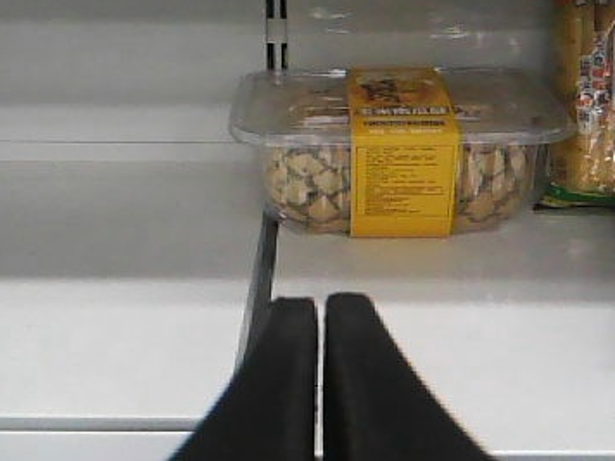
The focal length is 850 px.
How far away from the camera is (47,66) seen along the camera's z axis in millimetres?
718

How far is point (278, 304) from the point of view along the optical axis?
114 millimetres

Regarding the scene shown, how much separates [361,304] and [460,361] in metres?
0.38

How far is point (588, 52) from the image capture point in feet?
2.08

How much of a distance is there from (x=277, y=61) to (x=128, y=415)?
35.8cm

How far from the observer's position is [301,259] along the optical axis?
58.1cm

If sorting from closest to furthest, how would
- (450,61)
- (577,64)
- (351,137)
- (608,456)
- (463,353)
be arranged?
(608,456) < (463,353) < (351,137) < (577,64) < (450,61)

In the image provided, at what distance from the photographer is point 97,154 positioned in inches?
29.58

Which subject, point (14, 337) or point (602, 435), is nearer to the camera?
point (602, 435)

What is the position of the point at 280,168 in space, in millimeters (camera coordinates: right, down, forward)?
(-18, -44, 604)

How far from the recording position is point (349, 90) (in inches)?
25.10

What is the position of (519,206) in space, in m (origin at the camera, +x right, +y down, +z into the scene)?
(0.155, -0.018, 0.616)

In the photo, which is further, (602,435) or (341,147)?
(341,147)

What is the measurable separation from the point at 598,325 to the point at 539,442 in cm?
11.5

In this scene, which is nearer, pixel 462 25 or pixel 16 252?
pixel 16 252

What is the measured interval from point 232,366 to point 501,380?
14.6cm

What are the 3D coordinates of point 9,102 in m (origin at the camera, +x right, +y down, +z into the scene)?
(-0.257, -0.111, 0.734)

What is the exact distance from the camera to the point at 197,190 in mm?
688

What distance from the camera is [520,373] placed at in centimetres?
47.3

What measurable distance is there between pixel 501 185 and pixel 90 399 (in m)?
0.32

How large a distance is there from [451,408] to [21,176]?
439mm

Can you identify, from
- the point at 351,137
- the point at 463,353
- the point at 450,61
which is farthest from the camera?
the point at 450,61

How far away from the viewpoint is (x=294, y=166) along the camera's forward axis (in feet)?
1.97
